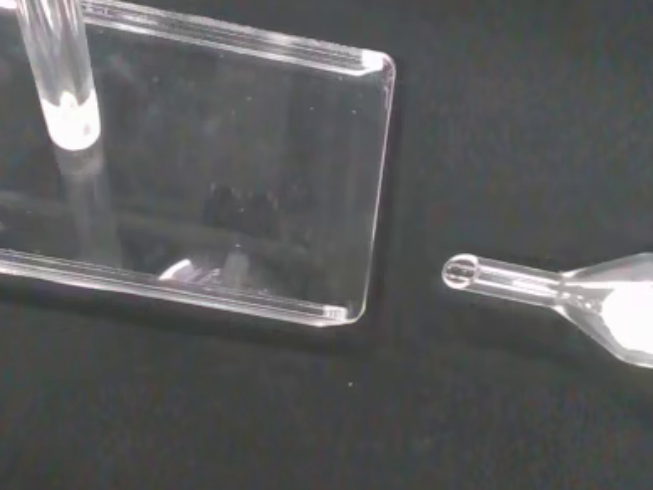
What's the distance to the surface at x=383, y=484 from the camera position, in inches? About 12.2in
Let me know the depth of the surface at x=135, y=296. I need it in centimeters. About 31.6cm
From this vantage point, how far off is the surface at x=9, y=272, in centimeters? About 31.2cm
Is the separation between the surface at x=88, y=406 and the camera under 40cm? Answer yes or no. Yes
